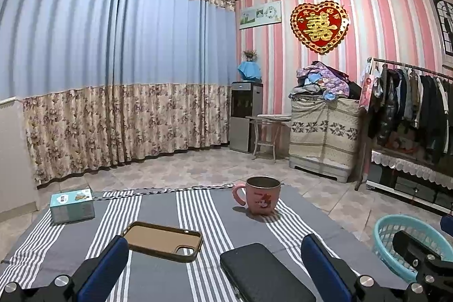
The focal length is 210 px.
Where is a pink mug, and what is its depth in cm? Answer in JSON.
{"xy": [261, 195], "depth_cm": 43.0}
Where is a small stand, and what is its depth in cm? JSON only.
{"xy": [265, 143], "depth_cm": 273.2}
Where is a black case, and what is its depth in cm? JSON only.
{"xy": [266, 285], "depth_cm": 24.8}
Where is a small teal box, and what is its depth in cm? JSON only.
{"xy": [72, 205], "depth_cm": 38.7}
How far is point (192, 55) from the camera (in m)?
2.51
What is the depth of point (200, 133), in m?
2.98
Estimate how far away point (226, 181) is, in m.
1.96
